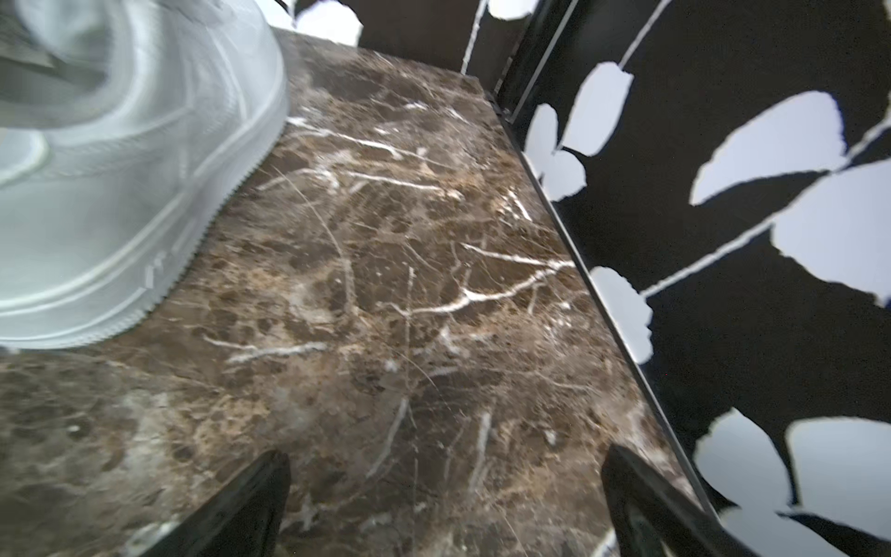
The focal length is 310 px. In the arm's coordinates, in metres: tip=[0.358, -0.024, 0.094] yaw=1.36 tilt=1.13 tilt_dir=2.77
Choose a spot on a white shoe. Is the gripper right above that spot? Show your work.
White shoe: at (116, 184)
Going straight down, the gripper lands at: (387, 492)
Gap right in the picture ≈ -0.132 m
Gap up in the picture ≈ 0.085 m
Picture right, in the arm's axes = (cos(yaw), sin(yaw)) = (cos(1.36), sin(1.36)) = (0.209, 0.978)
Picture up, in the arm's axes = (-sin(yaw), cos(yaw)) = (-0.978, 0.209)
Move = gap right · picture right + gap up · picture up = -0.132 · (0.209, 0.978) + 0.085 · (-0.978, 0.209) = (-0.111, -0.111) m
Goal = tip + move = (0.358, -0.024) + (-0.111, -0.111) = (0.247, -0.135) m
Length of the move = √((-0.111)² + (-0.111)²) = 0.157 m
Lined up (within 0.02 m)? 0.157 ≥ 0.02, so no
